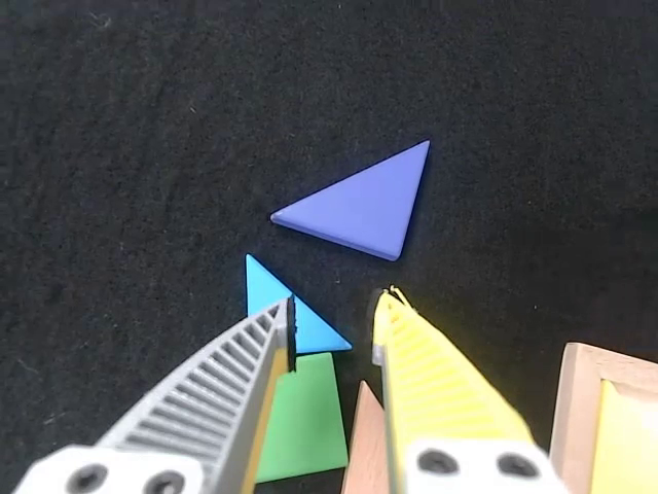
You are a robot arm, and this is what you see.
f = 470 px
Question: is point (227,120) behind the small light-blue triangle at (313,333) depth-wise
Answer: Yes

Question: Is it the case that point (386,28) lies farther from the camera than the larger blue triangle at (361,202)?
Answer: Yes

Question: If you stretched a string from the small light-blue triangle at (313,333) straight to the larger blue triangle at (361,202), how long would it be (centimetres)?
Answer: Best guess: 5.0cm.

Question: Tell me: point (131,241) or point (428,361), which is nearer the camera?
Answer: That would be point (428,361).

